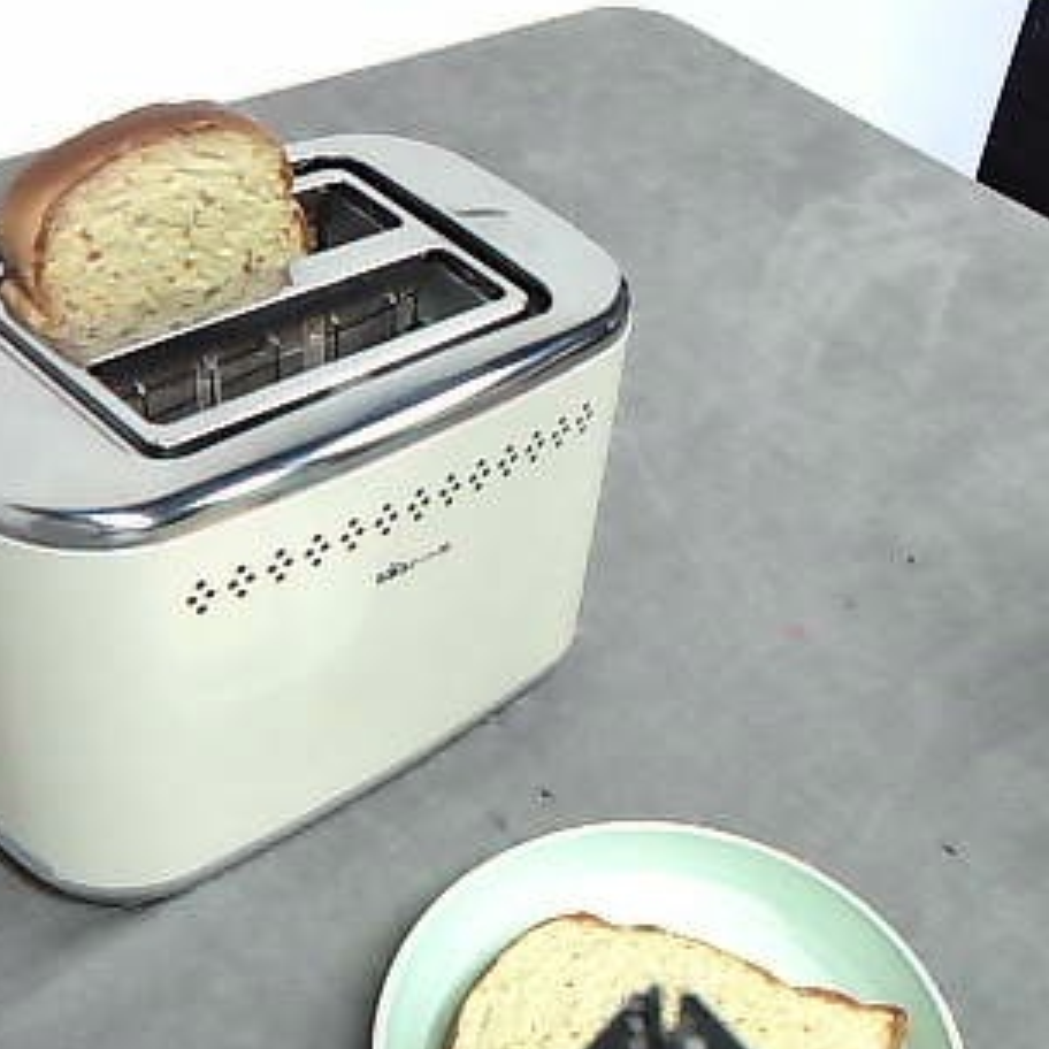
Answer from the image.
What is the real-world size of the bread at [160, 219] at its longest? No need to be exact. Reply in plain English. In real life, the bread at [160, 219] is about 10 cm long.
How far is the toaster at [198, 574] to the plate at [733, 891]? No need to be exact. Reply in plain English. The plate at [733, 891] lies at a distance from the toaster at [198, 574] of about 24 cm.
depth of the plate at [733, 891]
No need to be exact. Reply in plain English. The plate at [733, 891] lies at roughly 59 cm from the camera.
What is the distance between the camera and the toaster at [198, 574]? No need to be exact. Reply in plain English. The toaster at [198, 574] sits 44 cm from the camera.
